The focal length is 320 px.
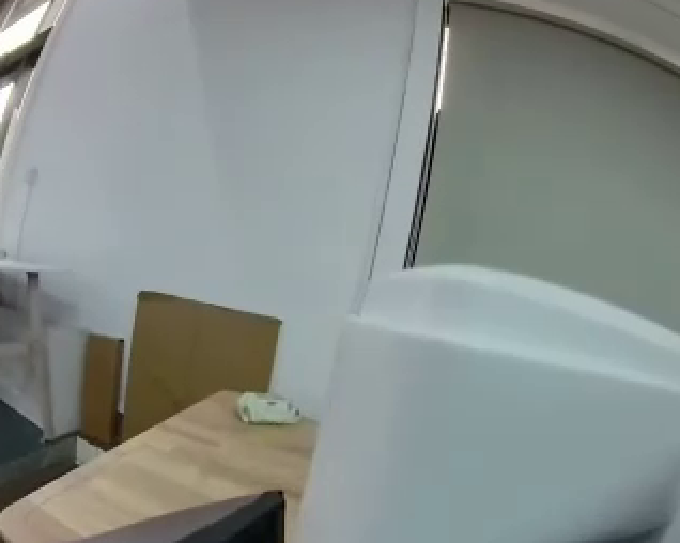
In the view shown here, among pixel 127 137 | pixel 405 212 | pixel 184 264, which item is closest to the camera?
pixel 405 212

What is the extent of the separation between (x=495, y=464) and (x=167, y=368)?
129.5 cm

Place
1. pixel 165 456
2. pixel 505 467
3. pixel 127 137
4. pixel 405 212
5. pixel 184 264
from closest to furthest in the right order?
pixel 505 467 < pixel 165 456 < pixel 405 212 < pixel 184 264 < pixel 127 137

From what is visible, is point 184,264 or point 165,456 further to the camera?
point 184,264

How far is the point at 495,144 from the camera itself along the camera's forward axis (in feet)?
3.98

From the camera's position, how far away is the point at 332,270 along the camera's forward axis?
1.07 metres

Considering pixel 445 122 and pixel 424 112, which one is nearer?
pixel 424 112

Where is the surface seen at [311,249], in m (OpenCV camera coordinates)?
(-0.096, -0.077, 1.096)

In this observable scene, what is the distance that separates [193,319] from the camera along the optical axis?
1.12 meters

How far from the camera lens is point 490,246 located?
1.17 meters

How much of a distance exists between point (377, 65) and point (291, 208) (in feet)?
2.04

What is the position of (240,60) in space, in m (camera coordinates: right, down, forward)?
(-0.390, -0.896, 1.249)

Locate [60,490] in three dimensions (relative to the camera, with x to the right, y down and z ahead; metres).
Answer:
(-0.442, 0.324, 0.322)

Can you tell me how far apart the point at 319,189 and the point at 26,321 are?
4.746 feet

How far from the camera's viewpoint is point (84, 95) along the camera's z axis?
4.683ft

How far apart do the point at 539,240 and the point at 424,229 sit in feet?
1.44

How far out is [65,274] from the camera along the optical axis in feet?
4.25

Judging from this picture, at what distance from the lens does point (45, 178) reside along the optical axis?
141.2cm

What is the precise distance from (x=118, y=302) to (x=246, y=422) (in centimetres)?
88.3

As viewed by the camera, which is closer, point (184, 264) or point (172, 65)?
point (184, 264)

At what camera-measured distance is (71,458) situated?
1007 millimetres

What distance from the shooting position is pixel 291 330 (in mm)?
1071

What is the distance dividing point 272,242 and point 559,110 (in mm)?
1273
